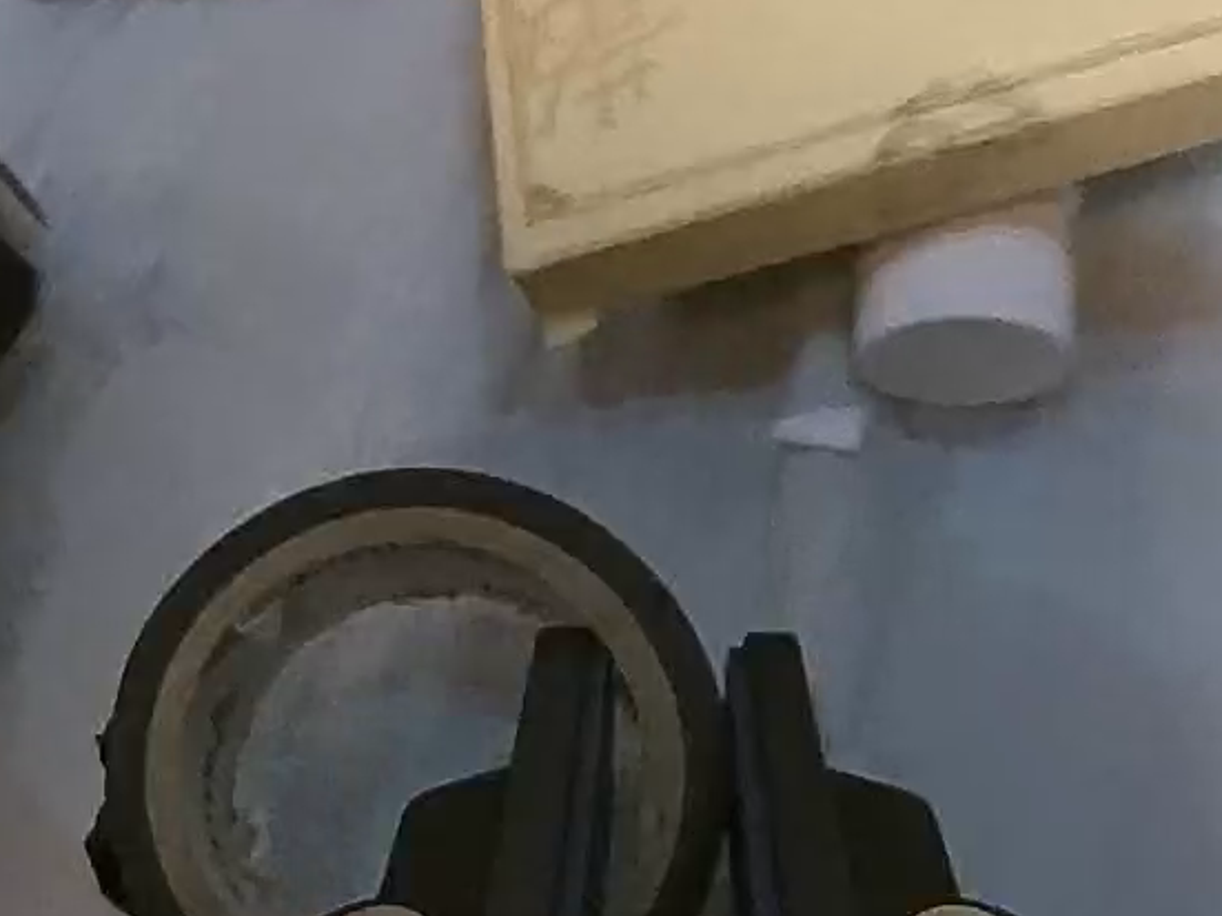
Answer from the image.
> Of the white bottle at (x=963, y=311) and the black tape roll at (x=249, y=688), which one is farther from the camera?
the white bottle
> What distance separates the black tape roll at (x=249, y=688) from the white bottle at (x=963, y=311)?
0.082 metres
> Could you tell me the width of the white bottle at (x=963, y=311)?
0.024 metres
